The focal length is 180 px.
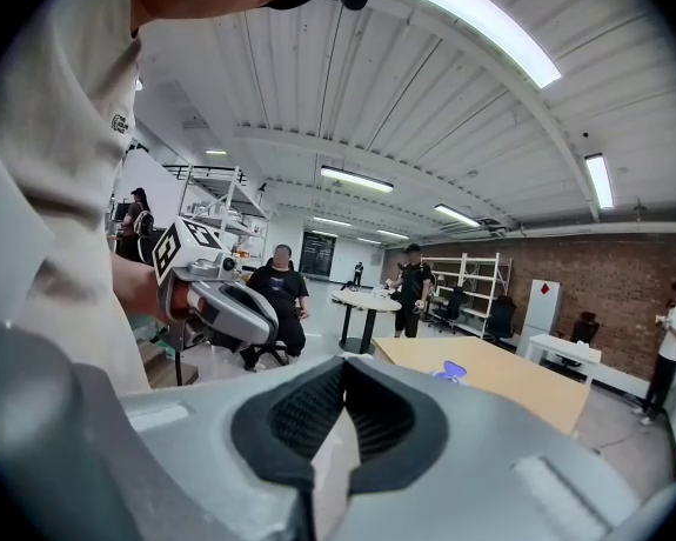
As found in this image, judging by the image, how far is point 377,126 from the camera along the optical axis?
182.2cm

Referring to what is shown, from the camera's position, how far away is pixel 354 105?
154.5 centimetres

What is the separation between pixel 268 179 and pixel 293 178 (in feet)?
2.40

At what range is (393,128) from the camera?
1.80 m

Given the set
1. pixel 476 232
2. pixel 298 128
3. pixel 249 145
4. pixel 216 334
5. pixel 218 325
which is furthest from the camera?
pixel 476 232

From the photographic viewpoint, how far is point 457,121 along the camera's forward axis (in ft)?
4.44

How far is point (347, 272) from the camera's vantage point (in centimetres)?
615.0

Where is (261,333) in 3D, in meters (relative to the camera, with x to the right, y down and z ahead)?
(-0.077, 0.063, 0.166)

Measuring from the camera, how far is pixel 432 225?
188.42 inches

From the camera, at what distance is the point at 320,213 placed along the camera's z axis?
537.8 centimetres

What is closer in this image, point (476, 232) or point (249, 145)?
point (249, 145)

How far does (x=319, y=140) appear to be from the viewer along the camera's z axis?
2232 mm

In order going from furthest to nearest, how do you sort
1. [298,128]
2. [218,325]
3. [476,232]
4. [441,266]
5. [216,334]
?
1. [441,266]
2. [476,232]
3. [298,128]
4. [216,334]
5. [218,325]

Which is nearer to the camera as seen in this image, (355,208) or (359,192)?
(359,192)

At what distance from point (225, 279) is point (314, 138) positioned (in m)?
2.79

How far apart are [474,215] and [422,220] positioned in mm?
1463

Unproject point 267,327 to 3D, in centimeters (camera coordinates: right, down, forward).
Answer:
(-7.2, 5.8, 16.9)

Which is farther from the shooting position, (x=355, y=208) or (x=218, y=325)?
(x=355, y=208)

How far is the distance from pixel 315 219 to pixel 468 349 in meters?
5.17

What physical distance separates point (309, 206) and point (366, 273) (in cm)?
303.0

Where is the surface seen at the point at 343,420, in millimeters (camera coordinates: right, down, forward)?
(38, 1218, 1187)

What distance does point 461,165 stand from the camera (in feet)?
6.82

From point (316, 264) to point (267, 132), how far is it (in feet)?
14.01
